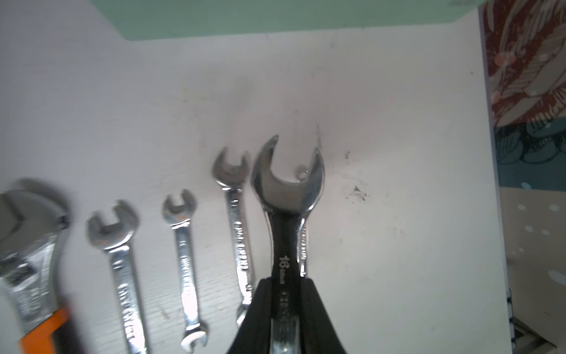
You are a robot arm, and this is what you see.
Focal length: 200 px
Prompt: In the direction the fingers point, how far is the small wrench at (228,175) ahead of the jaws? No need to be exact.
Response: Roughly 9 cm ahead of the tips.

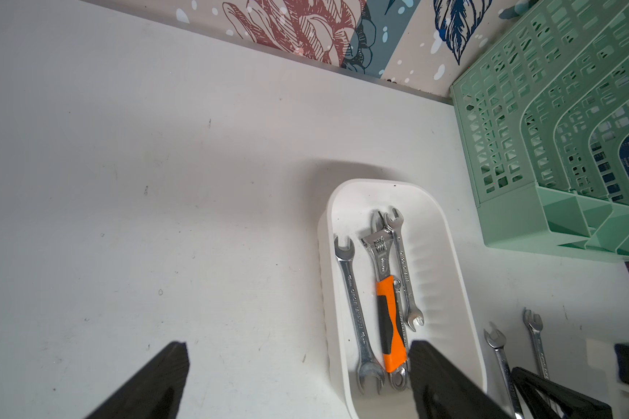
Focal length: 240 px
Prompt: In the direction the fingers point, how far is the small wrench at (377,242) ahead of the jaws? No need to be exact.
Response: Roughly 23 cm ahead of the tips.

